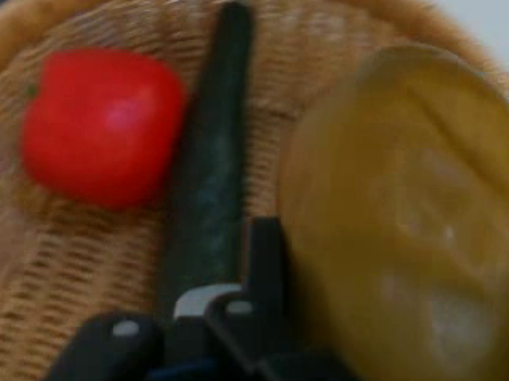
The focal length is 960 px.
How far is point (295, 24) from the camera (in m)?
0.463
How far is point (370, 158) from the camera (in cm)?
16.3
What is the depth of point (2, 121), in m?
0.448
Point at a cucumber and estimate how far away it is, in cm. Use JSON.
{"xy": [214, 147], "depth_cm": 40.4}
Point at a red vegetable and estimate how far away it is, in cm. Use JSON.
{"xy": [102, 126], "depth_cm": 39.7}
